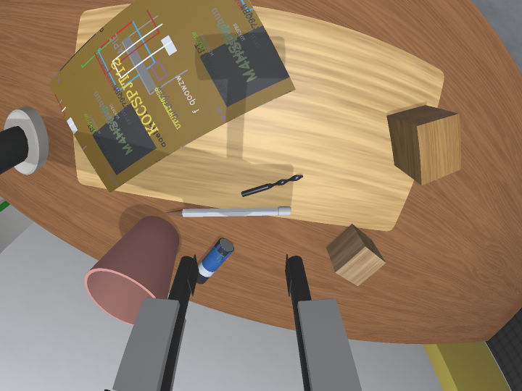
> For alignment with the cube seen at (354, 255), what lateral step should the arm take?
Looks like 113 mm to the right.
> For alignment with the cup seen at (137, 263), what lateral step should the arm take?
Looks like 93 mm to the left.
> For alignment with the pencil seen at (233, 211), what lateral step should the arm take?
Looks like 13 mm to the left.
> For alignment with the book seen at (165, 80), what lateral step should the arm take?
Looks like 63 mm to the left.
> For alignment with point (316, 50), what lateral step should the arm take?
Looks like 66 mm to the right.
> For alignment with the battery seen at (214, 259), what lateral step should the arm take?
Looks like 38 mm to the left.
